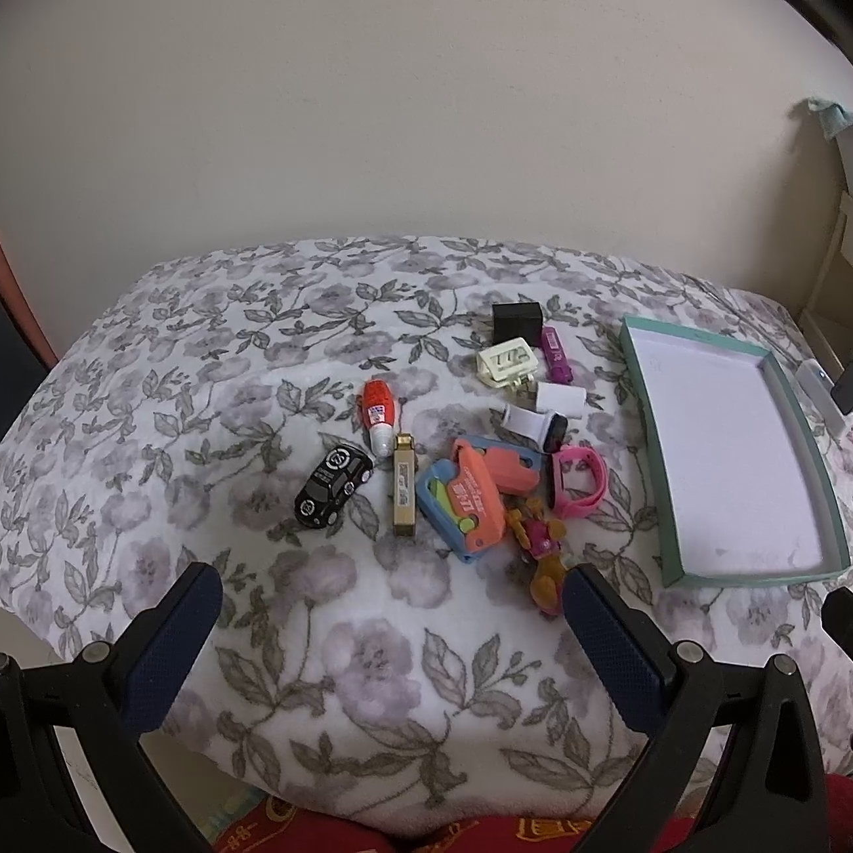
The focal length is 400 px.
**Question:** Which side of the black toy car, left or right, should a spoon go if it must sit between the black toy car and the orange-and-blue toy in the picture?
1) right 2) left
**Answer:** 1

**Question:** If a scanner read this picture from top to bottom, which of the black cube @ 515,320 or the gold bar would get scanned last?
1) the black cube 2) the gold bar
**Answer:** 2

**Question:** Which direction, right or left from the camera's perspective, does the black toy car travel if someone pushes it directly toward the orange-and-blue toy?
1) right 2) left
**Answer:** 1

